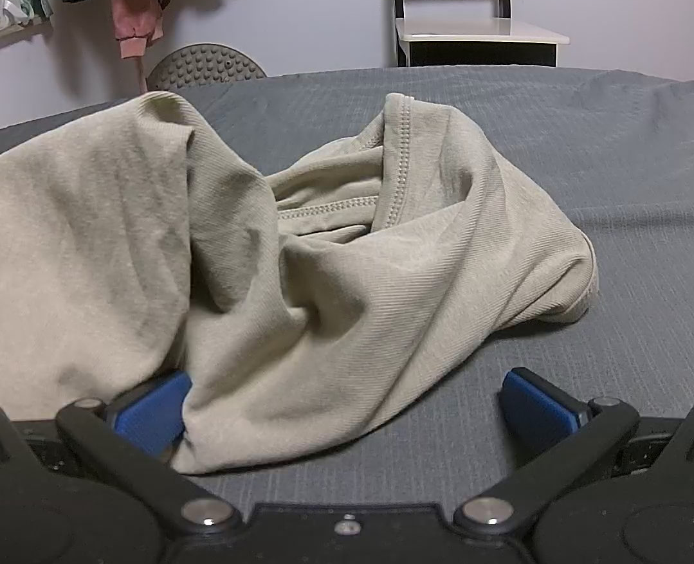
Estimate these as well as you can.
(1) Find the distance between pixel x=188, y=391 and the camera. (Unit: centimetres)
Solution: 11.9 cm
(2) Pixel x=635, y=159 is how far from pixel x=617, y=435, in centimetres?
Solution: 25.8 cm
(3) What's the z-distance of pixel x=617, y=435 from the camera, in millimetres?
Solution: 75 mm
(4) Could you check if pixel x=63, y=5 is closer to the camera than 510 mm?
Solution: no
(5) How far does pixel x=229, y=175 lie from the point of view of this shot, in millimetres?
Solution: 118 mm
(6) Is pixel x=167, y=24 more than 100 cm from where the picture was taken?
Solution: yes
